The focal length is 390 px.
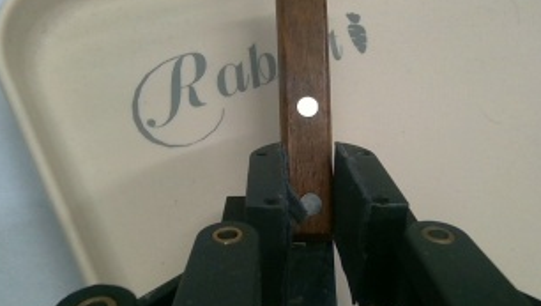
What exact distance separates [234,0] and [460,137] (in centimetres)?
10.4

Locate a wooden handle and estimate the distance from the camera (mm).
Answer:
(303, 92), 102 mm

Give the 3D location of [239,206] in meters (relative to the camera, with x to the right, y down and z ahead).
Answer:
(-0.007, 0.013, 0.091)

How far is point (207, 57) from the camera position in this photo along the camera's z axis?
137mm

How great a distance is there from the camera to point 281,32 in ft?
0.34

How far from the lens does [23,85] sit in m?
0.11

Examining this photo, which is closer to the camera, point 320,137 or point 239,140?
point 320,137

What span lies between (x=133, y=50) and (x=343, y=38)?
3.21 inches

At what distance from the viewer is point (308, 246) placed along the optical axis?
0.10 meters

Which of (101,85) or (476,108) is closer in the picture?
(101,85)

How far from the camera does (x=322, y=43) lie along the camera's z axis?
103 millimetres

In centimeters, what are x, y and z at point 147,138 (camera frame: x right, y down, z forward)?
(-3.8, -0.4, 12.0)

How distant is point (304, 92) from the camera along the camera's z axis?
0.10m

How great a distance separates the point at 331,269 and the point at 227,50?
8.6 centimetres

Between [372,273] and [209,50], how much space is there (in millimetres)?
95

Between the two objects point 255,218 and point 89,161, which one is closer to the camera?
point 255,218

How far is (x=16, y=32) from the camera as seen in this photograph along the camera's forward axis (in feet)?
0.37

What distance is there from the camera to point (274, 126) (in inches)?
5.26
